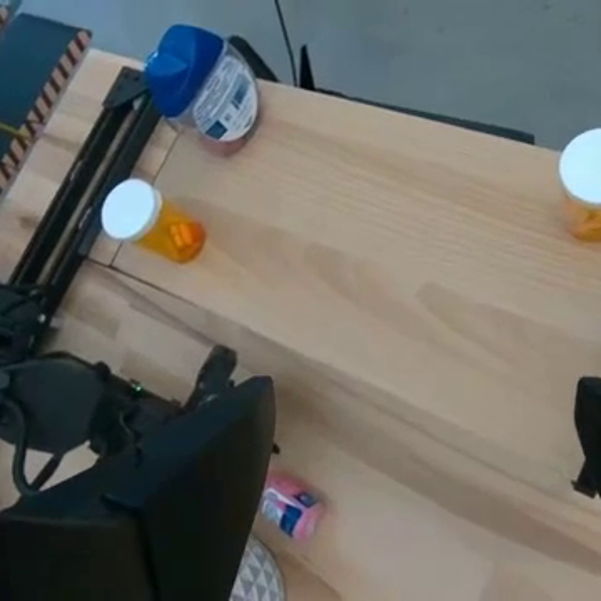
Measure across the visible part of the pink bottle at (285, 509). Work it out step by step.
True size ≈ 4.1 cm
Opposite edges: (275, 523), (304, 486)
Size in pixels = √((304 - 275)² + (523 - 486)²) = 47 px
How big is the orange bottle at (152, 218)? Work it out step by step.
True size ≈ 7.5 cm
Opposite edges: (106, 201), (205, 238)
Size in pixels = √((205 - 106)² + (238 - 201)²) = 106 px
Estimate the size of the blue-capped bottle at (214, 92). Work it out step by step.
True size ≈ 8.9 cm
Opposite edges: (156, 49), (255, 123)
Size in pixels = √((255 - 156)² + (123 - 49)²) = 124 px
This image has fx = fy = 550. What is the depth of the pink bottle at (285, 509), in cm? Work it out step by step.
Distance = focal length × true size / size in pixels = 550 × 4.1 / 47 = 48.0 cm
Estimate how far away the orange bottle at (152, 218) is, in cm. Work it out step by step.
Distance = focal length × true size / size in pixels = 550 × 7.5 / 106 = 38.9 cm
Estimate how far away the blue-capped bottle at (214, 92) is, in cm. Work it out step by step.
Distance = focal length × true size / size in pixels = 550 × 8.9 / 124 = 39.5 cm
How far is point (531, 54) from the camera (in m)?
1.508
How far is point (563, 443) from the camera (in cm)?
32.0
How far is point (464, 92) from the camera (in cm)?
154.1
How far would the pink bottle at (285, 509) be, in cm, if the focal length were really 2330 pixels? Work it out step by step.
Distance = focal length × true size / size in pixels = 2330 × 4.1 / 47 = 203.3 cm
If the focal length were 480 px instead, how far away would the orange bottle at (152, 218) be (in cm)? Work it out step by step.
Distance = focal length × true size / size in pixels = 480 × 7.5 / 106 = 34.0 cm
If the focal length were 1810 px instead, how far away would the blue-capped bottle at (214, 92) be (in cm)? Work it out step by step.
Distance = focal length × true size / size in pixels = 1810 × 8.9 / 124 = 129.9 cm
